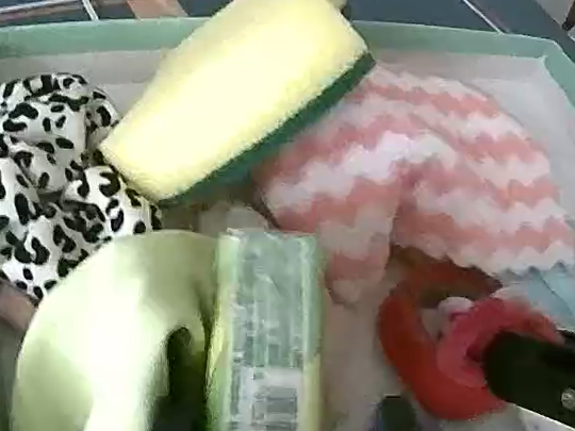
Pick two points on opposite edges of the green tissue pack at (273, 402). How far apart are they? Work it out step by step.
True span ≈ 2.1 cm
Opposite edges: (207, 397), (321, 406)
Span in pixels = √((321 - 207)² + (406 - 397)²) = 114 px
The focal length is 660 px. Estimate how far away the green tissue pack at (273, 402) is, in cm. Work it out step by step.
Distance = focal length · true span / span in pixels = 660 · 2.1 / 114 = 12.2 cm
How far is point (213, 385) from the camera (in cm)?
11.9
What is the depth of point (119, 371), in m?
0.12
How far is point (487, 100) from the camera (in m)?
0.24
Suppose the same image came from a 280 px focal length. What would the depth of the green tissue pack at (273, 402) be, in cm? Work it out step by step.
Distance = focal length · true span / span in pixels = 280 · 2.1 / 114 = 5.2 cm
